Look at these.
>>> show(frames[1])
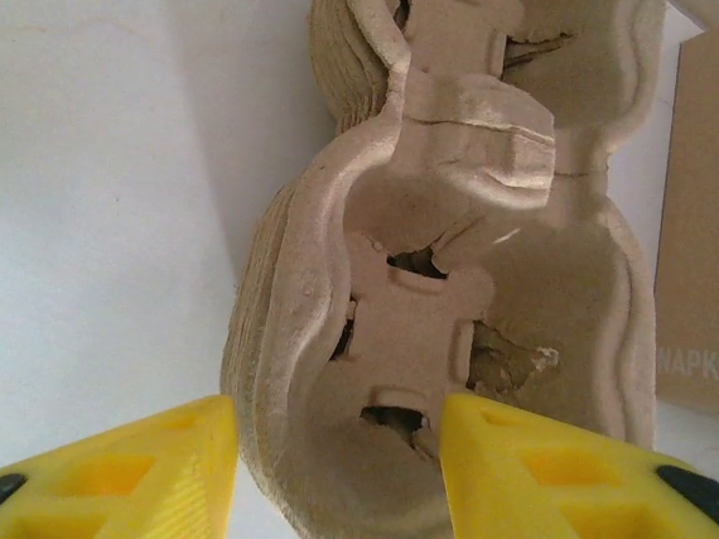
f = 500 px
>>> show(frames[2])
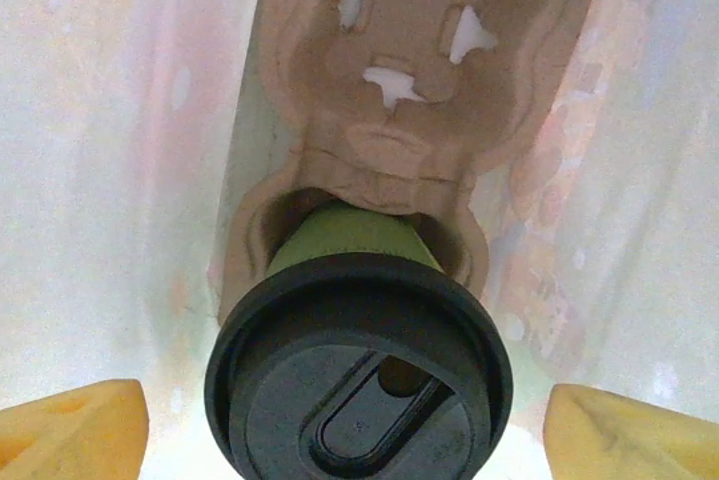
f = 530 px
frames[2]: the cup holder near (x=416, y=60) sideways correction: Right: 28 millimeters.
